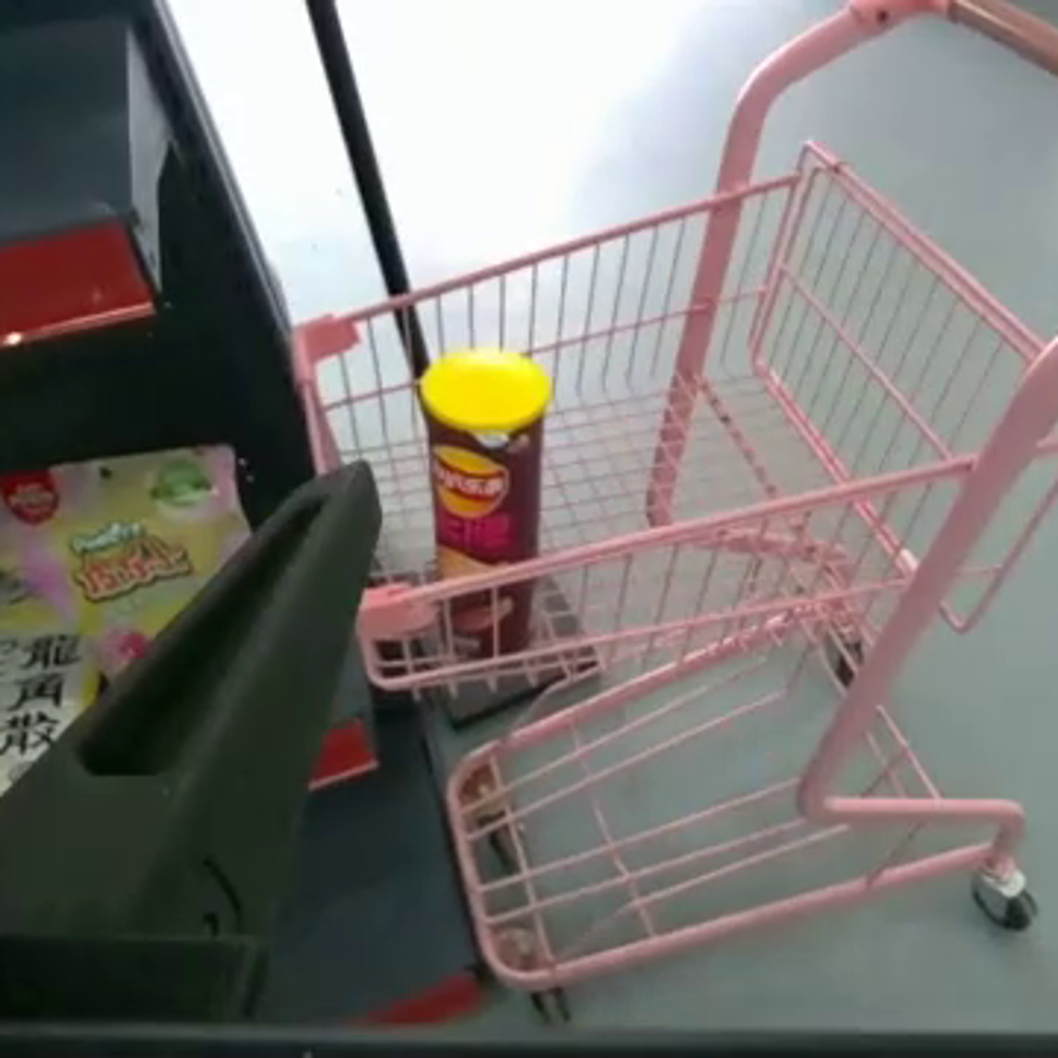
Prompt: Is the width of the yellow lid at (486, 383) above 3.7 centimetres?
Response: Yes

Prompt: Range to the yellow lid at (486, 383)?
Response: 0.528 metres, roughly.

